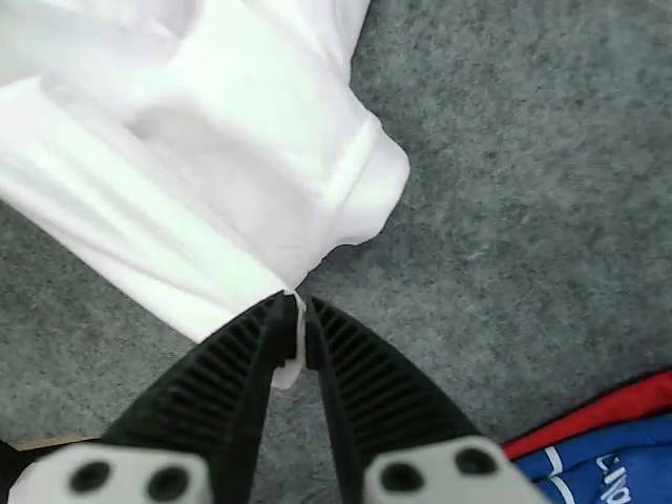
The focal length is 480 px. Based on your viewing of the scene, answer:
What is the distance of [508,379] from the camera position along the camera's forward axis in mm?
270

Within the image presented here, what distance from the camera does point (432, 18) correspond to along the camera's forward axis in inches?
7.88

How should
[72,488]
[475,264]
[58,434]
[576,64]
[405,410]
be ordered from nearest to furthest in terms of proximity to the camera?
1. [72,488]
2. [405,410]
3. [576,64]
4. [475,264]
5. [58,434]

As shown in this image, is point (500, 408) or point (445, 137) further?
point (500, 408)

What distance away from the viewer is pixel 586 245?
0.242 m

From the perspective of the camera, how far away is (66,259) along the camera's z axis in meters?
0.235

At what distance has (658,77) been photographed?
8.38 inches

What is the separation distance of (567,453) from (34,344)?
0.294 meters

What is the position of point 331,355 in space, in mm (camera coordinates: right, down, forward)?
(0, 26, 110)

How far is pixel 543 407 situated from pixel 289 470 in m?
0.155

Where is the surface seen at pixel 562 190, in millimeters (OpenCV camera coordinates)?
(112, -26, 230)

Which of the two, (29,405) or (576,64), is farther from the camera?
(29,405)

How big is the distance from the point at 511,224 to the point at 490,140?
4.4cm

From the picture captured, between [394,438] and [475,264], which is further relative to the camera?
[475,264]

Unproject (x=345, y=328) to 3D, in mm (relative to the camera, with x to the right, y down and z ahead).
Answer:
(4, 21, 120)

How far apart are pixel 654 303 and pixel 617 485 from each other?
0.099 meters

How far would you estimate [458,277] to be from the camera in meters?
0.245

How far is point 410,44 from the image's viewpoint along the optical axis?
204 mm

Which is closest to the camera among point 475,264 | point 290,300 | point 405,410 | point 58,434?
point 405,410

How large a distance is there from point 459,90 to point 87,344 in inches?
8.90

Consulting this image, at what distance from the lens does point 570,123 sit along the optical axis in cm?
21.9

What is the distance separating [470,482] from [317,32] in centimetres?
15.8

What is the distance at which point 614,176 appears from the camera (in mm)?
229
